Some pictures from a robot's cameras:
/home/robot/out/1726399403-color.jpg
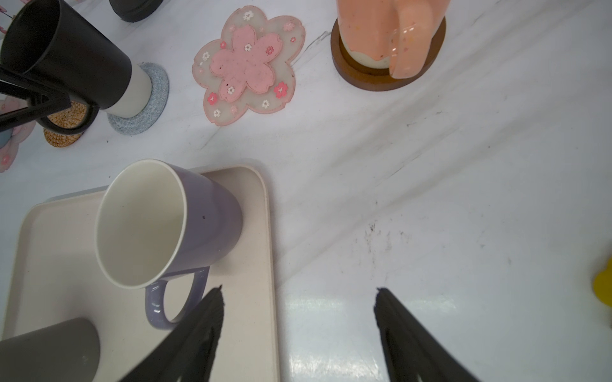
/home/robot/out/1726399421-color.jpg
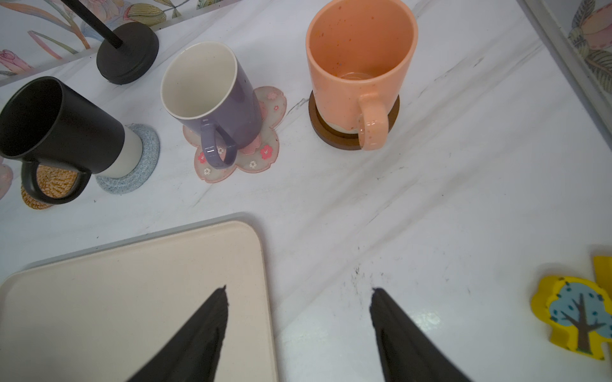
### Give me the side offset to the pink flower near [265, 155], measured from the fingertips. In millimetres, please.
left 39

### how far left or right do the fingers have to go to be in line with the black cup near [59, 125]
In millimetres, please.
left 235

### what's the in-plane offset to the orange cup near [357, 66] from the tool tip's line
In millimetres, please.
right 74, up 87

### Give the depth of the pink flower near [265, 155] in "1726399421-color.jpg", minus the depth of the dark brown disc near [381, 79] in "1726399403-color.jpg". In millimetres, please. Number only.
69

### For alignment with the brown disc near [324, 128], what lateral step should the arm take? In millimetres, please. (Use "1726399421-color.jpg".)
right 35

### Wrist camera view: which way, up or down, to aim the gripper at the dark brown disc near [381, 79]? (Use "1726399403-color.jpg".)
up

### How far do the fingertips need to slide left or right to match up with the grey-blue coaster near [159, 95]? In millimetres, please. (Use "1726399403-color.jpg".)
left 185

